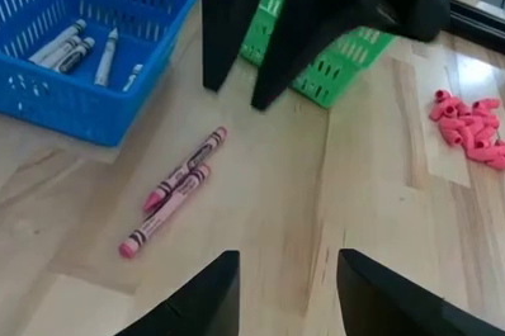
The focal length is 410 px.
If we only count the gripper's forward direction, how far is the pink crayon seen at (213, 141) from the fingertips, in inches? Approximately 7.4 in.
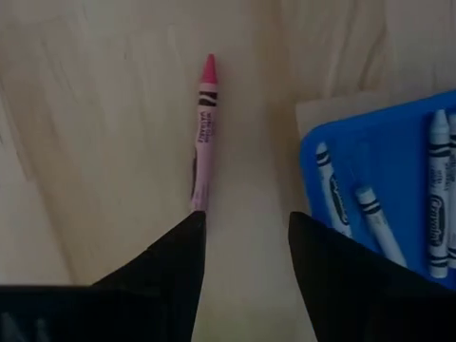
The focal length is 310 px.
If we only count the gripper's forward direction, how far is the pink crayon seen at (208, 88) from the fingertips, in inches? Approximately 1.9 in.
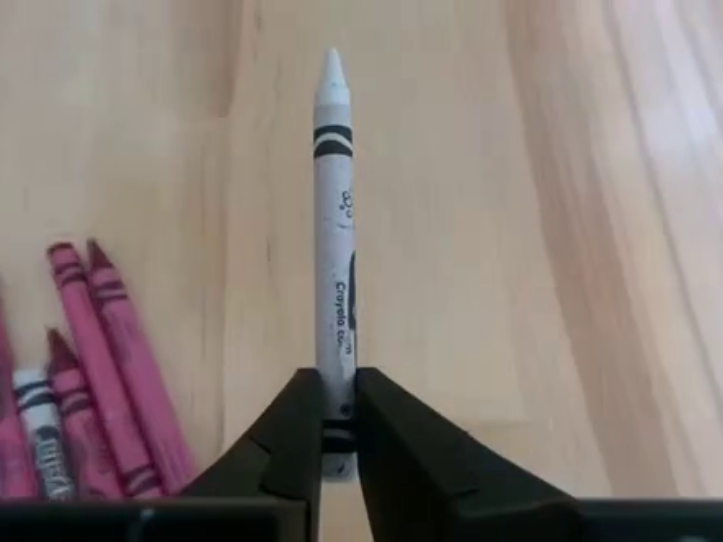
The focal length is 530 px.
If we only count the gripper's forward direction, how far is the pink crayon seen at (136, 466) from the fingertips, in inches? Approximately 0.6 in.
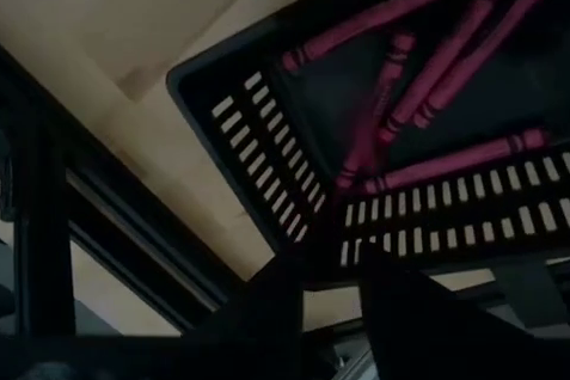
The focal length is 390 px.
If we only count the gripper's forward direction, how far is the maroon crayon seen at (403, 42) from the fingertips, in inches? Approximately 2.6 in.
